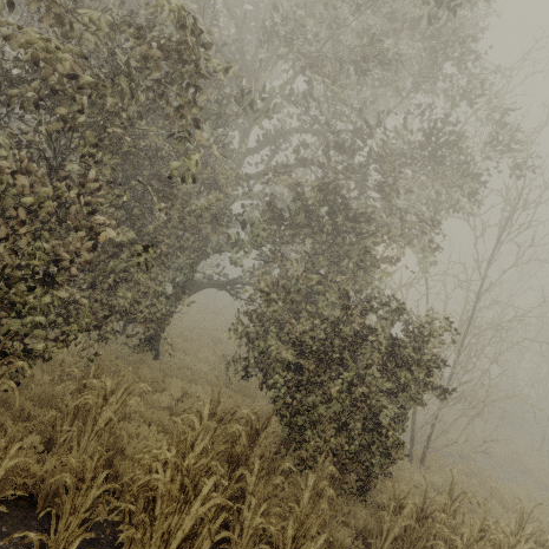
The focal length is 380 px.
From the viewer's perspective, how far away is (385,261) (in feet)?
30.0

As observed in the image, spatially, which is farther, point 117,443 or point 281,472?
point 281,472

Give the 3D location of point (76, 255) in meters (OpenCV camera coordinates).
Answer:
(-2.87, -0.29, 5.53)

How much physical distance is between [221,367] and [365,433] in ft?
23.1

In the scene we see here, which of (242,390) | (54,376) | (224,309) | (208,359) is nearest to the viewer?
(54,376)

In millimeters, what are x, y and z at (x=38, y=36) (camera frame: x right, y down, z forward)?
(-2309, -2343, 3603)

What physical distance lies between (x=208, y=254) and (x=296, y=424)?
622cm

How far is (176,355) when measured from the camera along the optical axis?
12867 millimetres

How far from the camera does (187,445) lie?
473 centimetres

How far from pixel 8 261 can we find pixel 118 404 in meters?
2.84

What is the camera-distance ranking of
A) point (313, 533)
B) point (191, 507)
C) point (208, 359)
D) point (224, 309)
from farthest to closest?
1. point (224, 309)
2. point (208, 359)
3. point (313, 533)
4. point (191, 507)

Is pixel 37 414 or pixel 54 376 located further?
pixel 54 376

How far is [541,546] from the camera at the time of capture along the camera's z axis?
713 cm

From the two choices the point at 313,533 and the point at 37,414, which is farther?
the point at 37,414

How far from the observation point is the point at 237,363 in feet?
32.3

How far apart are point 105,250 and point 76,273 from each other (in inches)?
101

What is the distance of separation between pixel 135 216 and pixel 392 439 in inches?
274

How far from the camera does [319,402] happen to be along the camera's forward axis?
6.70 metres

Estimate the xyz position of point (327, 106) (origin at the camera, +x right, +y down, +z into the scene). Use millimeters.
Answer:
(1333, -4189, 9136)

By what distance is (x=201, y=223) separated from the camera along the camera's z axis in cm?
1034

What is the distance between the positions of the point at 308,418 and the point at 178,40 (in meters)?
6.39

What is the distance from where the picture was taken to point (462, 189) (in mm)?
10443

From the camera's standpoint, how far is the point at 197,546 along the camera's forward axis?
14.4 feet
